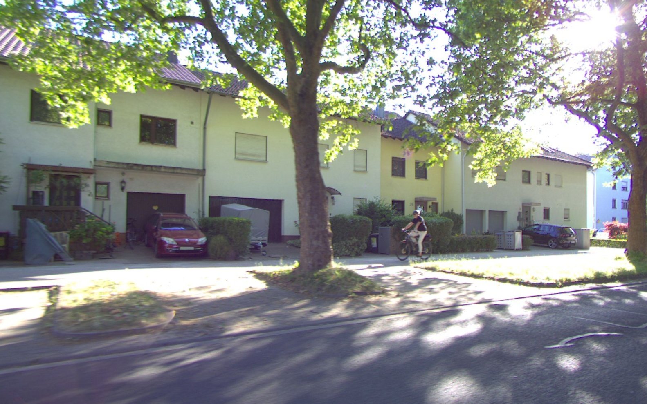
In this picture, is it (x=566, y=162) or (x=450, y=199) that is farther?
(x=566, y=162)

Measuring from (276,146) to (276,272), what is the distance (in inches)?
492

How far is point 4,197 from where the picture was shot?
13.4 metres

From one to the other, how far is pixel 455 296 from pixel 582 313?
2019 mm

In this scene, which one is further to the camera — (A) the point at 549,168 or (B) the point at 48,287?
(A) the point at 549,168

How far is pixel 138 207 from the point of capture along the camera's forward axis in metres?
17.5

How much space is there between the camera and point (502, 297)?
8029mm

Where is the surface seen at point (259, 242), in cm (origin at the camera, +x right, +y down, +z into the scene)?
(-258, 155, 1606)

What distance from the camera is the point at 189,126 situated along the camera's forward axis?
1842 centimetres

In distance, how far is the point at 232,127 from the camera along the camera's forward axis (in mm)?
19631

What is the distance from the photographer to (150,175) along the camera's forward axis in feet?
57.2

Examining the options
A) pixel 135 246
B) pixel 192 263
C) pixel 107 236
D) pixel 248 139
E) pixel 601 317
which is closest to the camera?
pixel 601 317

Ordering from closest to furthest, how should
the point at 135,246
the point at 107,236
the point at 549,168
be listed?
the point at 107,236 < the point at 135,246 < the point at 549,168

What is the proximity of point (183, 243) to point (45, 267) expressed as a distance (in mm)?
4346

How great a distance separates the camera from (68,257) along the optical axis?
39.7 ft

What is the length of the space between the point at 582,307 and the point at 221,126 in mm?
16270

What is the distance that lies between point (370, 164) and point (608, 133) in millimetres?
11478

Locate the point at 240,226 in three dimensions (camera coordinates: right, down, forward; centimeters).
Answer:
(-300, 85, 1440)

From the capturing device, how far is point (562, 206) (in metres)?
35.5

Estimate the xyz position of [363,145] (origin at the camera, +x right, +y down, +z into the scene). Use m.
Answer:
(2.33, -3.17, 23.96)

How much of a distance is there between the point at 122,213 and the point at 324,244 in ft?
38.7

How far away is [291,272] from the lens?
8.66 m
